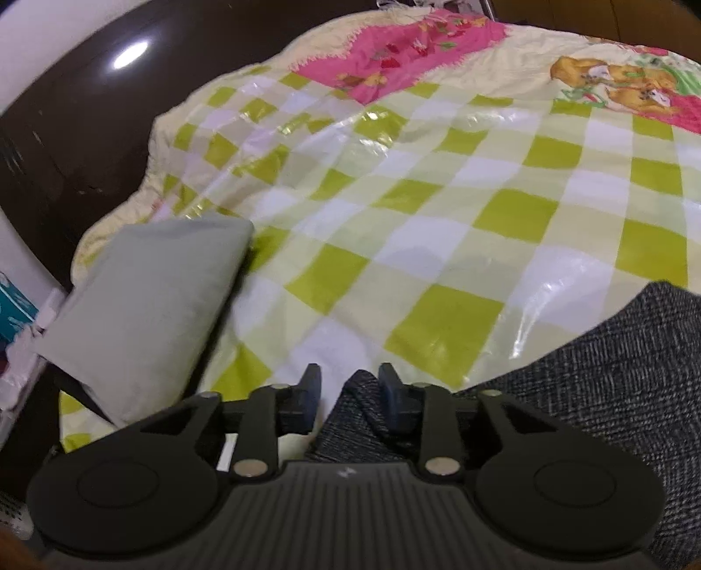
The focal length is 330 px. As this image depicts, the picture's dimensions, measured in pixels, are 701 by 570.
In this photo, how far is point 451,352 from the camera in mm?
173

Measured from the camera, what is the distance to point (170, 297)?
26.0 centimetres

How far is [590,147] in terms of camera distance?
0.232 m

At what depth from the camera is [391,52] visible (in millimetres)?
625

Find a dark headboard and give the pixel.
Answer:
(66, 132)

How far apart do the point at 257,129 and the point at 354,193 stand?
1.035ft

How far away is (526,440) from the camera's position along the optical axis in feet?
0.202

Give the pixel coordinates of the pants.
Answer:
(614,373)

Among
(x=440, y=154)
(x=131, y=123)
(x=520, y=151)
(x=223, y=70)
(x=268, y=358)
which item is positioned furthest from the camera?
(x=223, y=70)

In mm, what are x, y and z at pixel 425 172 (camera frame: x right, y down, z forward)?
(81, -126, 313)

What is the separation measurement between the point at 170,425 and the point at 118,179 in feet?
2.672

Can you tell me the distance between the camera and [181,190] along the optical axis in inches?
21.10

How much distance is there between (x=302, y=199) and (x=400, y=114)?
0.576 feet

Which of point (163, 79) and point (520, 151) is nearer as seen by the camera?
point (520, 151)

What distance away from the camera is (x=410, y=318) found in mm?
202

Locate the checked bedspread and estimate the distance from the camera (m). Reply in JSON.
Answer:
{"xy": [438, 197], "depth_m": 0.273}

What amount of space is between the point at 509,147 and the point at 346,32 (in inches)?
24.40

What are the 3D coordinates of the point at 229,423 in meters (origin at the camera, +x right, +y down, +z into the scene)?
(-0.033, 0.036, 0.083)

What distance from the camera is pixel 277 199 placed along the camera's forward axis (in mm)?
393

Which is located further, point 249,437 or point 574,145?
point 574,145

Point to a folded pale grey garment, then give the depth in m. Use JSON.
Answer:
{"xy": [145, 316], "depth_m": 0.246}
